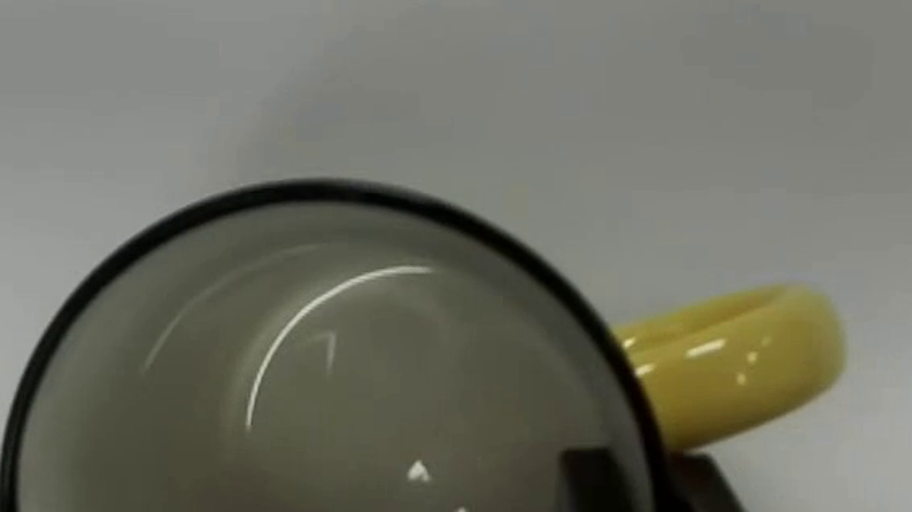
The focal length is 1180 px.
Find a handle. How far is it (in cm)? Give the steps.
Location: (745, 361)
Endpoints: (646, 392), (839, 324)
Size in pixels = sqrt((839 - 646)^2 + (392 - 324)^2) = 205 px
Actual size: about 3.3 cm
Depth = focal length * actual size / size in pixels = 1180 * 3.3 / 205 = 19.0 cm
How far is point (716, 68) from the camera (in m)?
0.22
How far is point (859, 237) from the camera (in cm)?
22.6
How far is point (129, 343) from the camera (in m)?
0.19
